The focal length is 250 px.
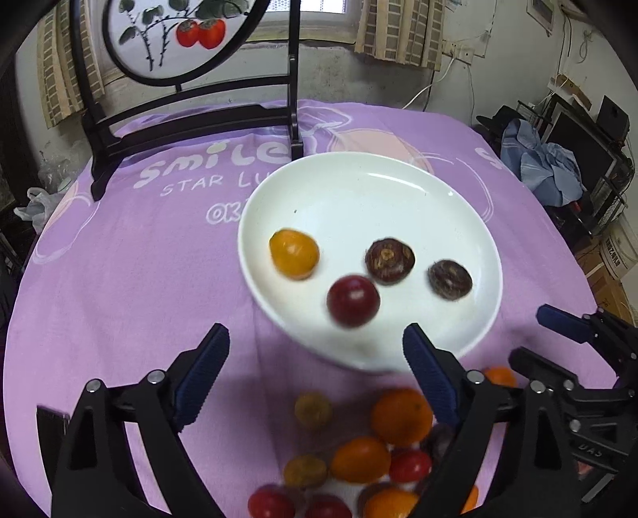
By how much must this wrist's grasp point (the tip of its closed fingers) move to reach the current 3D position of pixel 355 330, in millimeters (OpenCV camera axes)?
(31, 18, 52)

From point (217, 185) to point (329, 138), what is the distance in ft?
0.633

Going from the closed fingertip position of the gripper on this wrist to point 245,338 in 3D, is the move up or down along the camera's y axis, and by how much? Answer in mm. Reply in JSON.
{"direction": "down", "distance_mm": 24}

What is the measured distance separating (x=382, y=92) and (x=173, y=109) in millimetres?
881

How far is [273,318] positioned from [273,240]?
2.48 inches

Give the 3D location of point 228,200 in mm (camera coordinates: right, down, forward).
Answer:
(-100, -71, 262)

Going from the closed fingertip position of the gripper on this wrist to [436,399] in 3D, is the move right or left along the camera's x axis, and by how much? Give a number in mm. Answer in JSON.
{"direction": "right", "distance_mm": 45}

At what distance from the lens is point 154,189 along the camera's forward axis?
10.72 inches

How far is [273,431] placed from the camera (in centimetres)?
14.0

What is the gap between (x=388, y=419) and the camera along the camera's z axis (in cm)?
12.5

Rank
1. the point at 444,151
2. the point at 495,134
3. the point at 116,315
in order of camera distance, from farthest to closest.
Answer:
the point at 495,134 → the point at 444,151 → the point at 116,315

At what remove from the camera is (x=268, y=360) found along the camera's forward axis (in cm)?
17.1

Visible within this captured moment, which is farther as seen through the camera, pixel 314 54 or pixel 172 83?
pixel 314 54

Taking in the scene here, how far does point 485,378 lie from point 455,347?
0.328 feet

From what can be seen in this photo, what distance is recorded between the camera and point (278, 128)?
0.371m

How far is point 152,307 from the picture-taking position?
0.184 meters

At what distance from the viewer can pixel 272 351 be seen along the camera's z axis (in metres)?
0.175

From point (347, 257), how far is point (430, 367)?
15.2cm

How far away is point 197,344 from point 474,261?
0.276 m

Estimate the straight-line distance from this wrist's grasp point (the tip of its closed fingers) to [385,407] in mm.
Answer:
73

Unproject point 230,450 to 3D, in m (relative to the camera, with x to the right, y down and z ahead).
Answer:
(-0.060, 0.134, 0.128)

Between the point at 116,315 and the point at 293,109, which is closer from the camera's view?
the point at 116,315

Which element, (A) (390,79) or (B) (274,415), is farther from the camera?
(A) (390,79)

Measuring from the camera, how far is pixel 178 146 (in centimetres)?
33.3

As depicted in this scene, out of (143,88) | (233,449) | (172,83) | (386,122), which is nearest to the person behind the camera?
(233,449)

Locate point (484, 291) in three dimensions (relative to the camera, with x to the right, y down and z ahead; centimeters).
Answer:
(16.0, 2.8, 19.1)

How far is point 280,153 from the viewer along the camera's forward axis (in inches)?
12.78
